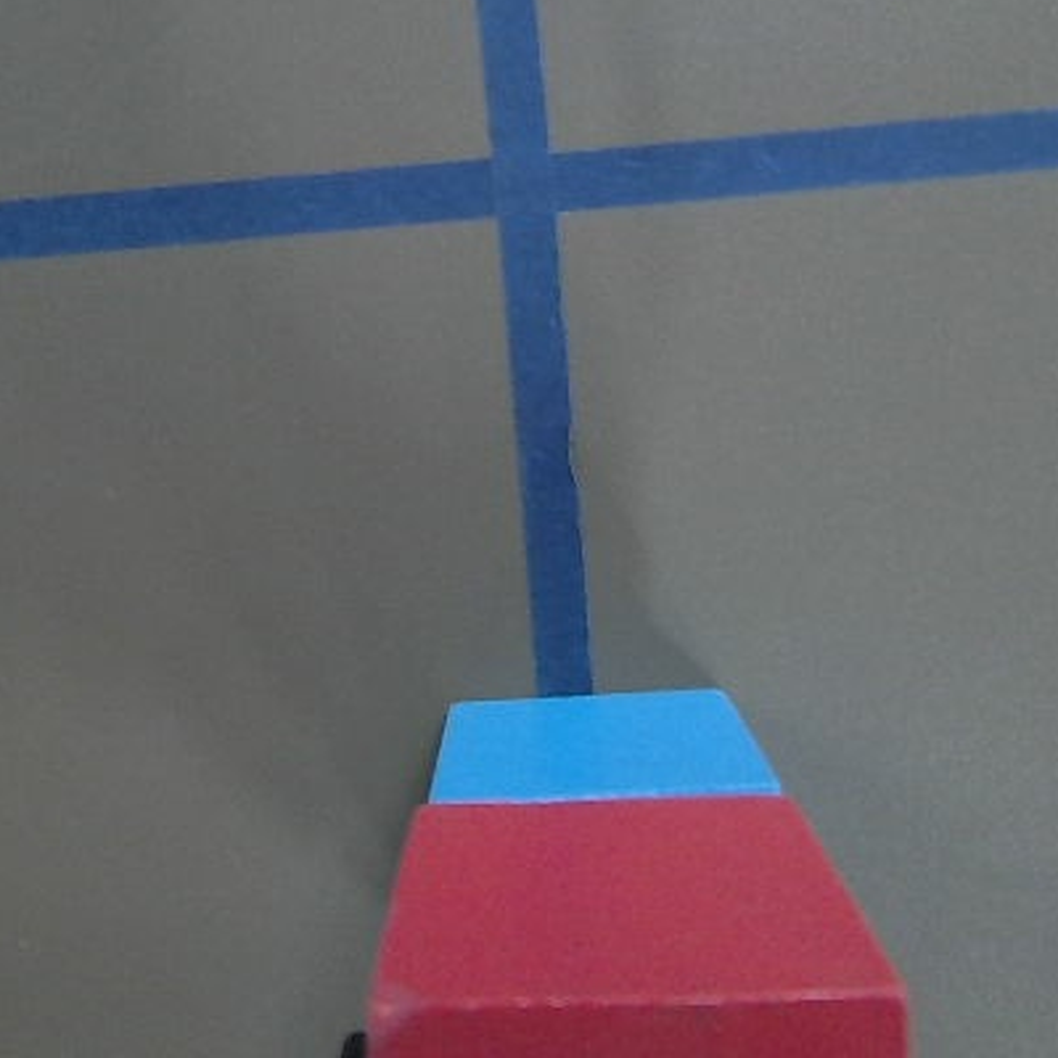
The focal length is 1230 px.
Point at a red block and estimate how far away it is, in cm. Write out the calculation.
Pixel: (641, 940)
Edges: (387, 927), (866, 927)
Size in the image = 866 − 387 = 479 px
Real size ≈ 5.1 cm
Distance from the camera = focal length × real size ÷ size in the image = 1230 × 5.1 ÷ 479 = 13.1 cm
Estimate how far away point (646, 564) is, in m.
0.214
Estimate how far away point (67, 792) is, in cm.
21.8
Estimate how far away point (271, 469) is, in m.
0.214
